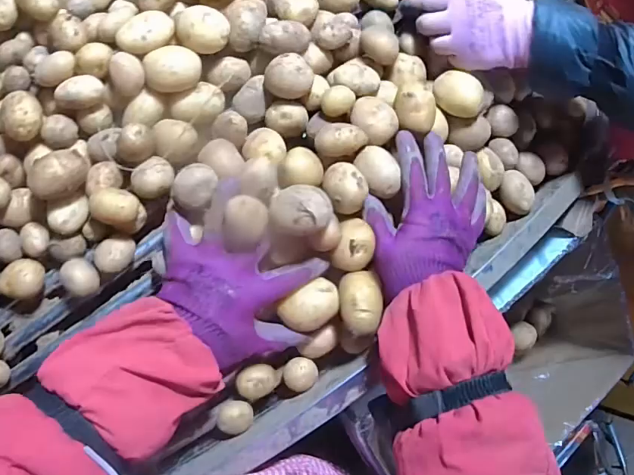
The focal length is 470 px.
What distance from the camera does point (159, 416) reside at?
315 millimetres

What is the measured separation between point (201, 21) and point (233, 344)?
28.6 cm

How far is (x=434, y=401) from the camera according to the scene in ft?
1.14

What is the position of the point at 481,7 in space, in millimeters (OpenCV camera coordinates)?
(172, -217, 396)

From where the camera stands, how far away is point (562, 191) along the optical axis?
491mm

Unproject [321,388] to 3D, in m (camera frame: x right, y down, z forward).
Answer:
(0.009, 0.143, 0.433)

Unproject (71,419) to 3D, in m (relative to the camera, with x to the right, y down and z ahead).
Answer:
(-0.170, 0.134, 0.283)

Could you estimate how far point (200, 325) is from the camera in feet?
1.21

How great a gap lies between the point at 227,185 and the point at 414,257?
175 millimetres

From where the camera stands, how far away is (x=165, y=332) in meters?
0.34

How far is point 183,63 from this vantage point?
1.265ft

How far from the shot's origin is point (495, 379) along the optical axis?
1.173ft

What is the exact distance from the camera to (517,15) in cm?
39.3

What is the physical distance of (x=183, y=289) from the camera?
0.38 metres

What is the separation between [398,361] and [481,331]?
7.3 centimetres

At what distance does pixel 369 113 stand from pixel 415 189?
80mm

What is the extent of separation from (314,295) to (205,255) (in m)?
0.10
